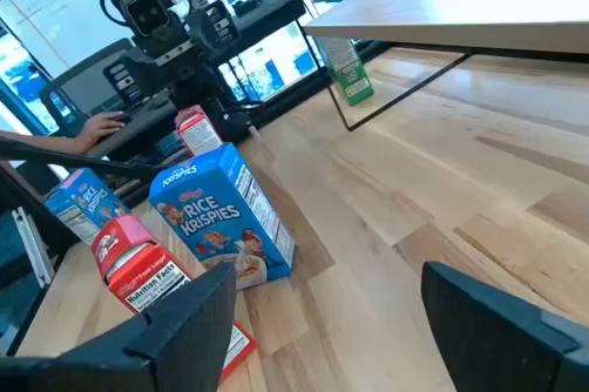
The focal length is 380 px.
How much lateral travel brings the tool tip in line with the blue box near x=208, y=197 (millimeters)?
82 millimeters to the left.
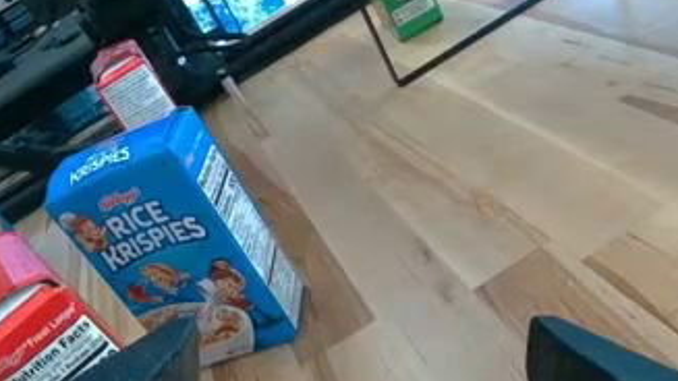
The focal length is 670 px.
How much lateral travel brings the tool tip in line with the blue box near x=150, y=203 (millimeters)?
82 millimeters to the left.
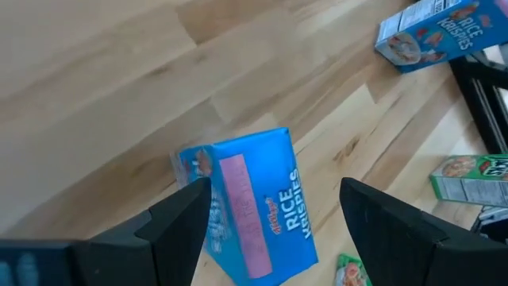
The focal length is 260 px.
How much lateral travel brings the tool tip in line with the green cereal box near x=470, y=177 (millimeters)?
281 millimeters to the right.
